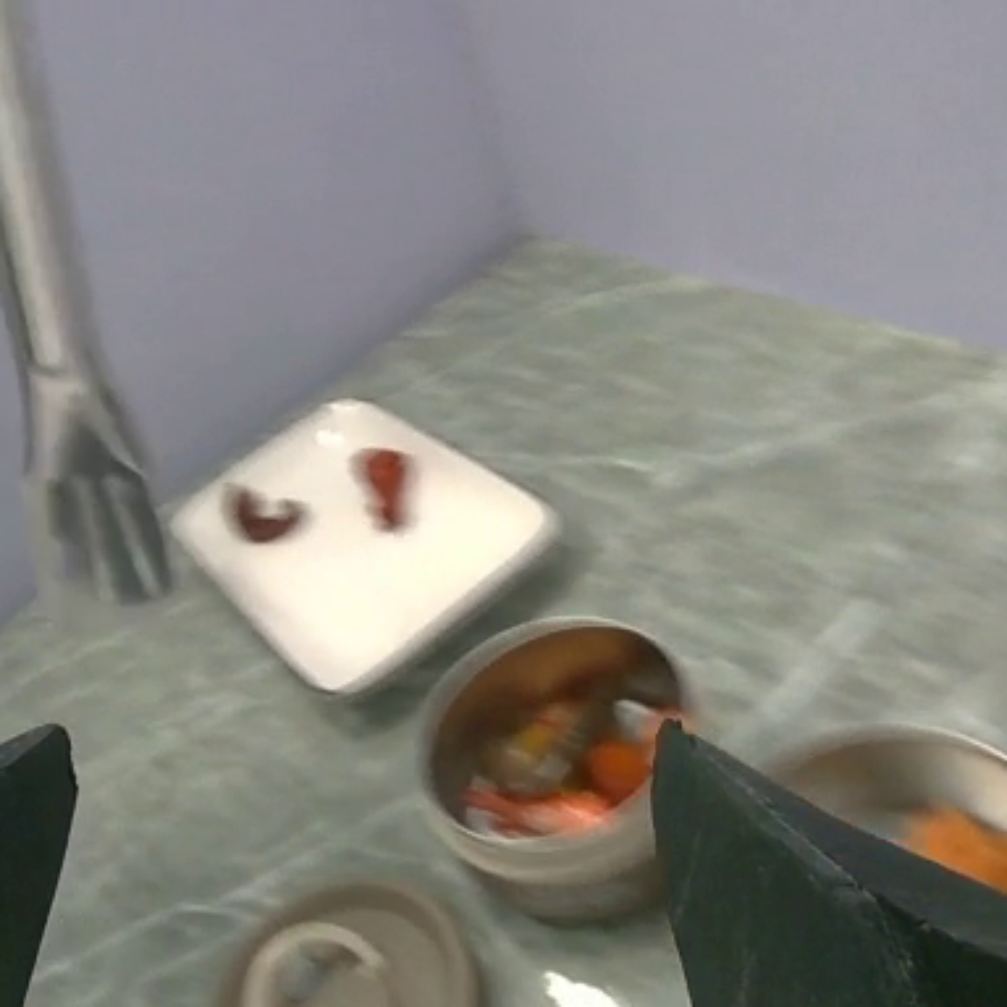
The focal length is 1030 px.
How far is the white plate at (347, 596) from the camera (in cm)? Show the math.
True span ≈ 15.3 cm
Edge pixels: (252, 621), (455, 451)
Span in the image = sqrt((455 - 252)^2 + (621 - 451)^2) = 265 px
Distance = focal length * true span / span in the image = 1030 * 15.3 / 265 = 59.5 cm
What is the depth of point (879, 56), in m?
0.479
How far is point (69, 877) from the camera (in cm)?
53.1
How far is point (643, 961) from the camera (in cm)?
37.4
